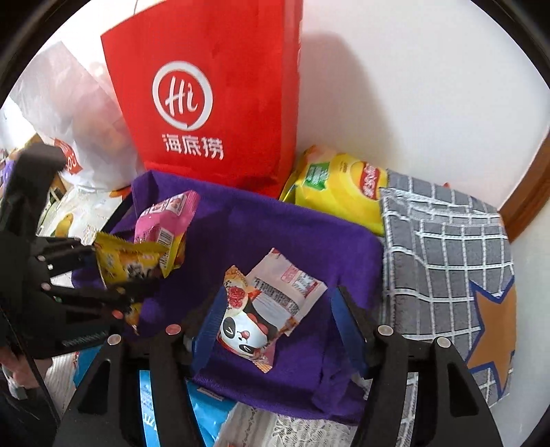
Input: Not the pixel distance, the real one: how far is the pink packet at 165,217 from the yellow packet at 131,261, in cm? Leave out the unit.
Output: 6.6
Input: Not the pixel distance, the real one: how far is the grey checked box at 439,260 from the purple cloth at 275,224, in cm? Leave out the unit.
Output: 21.8
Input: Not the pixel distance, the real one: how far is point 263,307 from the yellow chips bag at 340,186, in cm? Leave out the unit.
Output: 18.2
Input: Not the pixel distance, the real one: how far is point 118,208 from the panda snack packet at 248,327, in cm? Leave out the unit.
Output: 25.3
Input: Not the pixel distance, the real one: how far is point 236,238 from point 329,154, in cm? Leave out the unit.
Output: 17.2
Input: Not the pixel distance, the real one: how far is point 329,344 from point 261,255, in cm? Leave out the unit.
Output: 12.2
